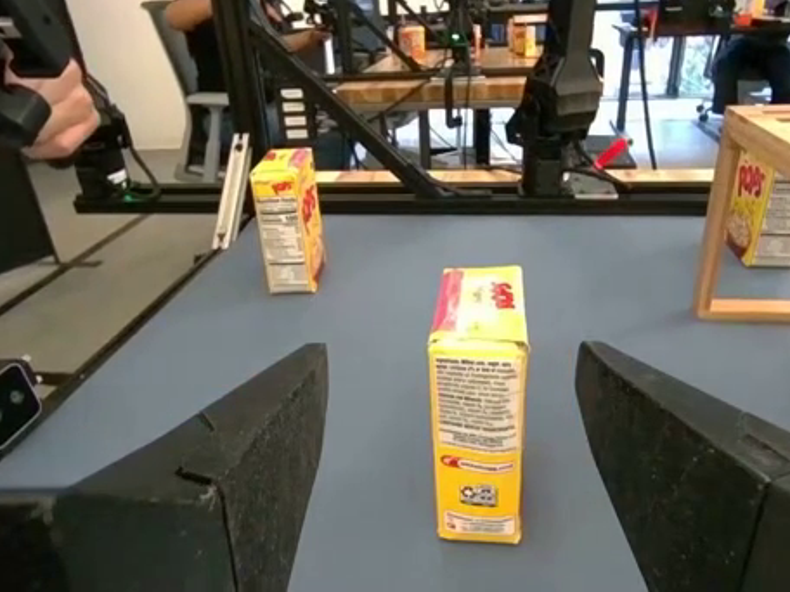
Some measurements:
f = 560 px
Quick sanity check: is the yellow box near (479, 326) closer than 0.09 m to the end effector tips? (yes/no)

no

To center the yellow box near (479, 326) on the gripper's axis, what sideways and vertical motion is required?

right by 0.018 m, down by 0.051 m

